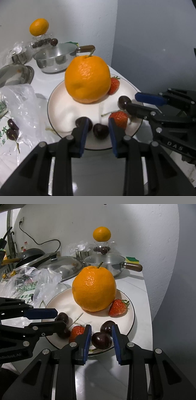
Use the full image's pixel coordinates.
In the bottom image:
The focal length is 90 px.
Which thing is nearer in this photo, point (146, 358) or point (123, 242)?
point (146, 358)

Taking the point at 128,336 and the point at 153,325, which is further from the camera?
the point at 153,325

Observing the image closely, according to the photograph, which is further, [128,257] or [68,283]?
[128,257]

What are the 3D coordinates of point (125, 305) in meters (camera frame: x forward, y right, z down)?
(0.174, 0.052, 0.007)

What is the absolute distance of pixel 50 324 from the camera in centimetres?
11.1

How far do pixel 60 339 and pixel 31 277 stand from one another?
1.040 feet

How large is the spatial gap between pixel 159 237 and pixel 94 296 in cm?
58.9

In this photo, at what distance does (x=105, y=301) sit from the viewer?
0.542ft

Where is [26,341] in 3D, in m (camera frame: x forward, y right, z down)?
(0.067, -0.072, 0.039)

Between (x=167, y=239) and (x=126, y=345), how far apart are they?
25.72 inches

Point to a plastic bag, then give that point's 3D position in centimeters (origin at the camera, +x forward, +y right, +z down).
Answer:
[32, 284], at (31.7, -28.0, -7.6)

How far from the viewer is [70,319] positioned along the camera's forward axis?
0.626 feet

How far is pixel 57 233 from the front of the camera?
551 millimetres

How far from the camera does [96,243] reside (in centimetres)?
42.4

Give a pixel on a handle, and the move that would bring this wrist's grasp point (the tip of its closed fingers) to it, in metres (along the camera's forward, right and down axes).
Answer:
(134, 267), offset (0.170, 0.122, -0.163)

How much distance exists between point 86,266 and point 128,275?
17.6 cm

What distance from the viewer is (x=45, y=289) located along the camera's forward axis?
8.19 inches

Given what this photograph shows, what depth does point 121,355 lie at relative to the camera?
0.227 ft

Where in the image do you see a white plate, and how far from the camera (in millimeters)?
(60,302), 221 millimeters

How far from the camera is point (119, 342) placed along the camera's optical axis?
84 mm
